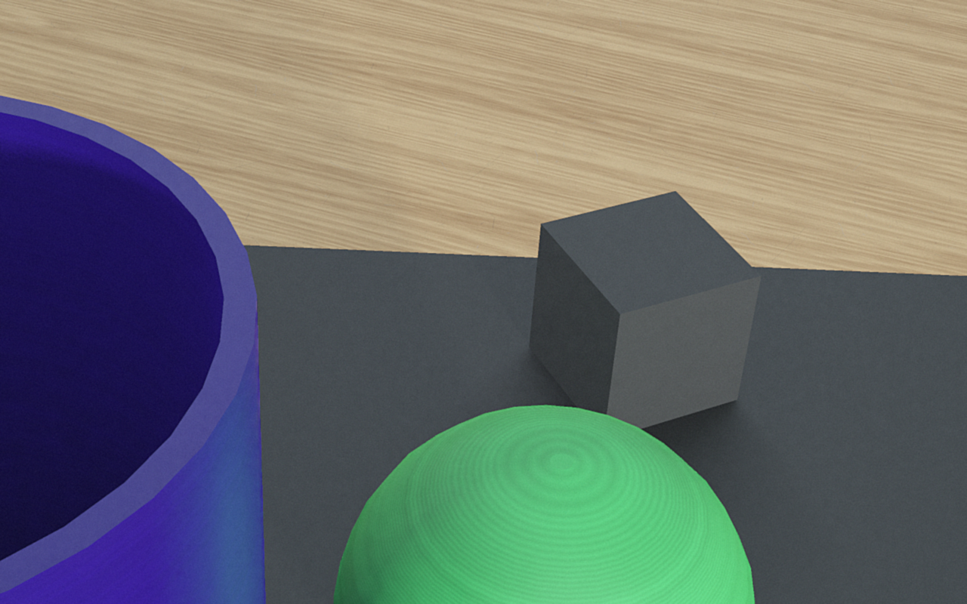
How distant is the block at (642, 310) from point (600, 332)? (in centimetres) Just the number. 1.0
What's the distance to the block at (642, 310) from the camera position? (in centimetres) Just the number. 28.9
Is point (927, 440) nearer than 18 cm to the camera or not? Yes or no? No
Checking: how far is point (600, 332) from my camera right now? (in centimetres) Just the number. 29.5
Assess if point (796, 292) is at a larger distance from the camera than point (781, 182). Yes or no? No
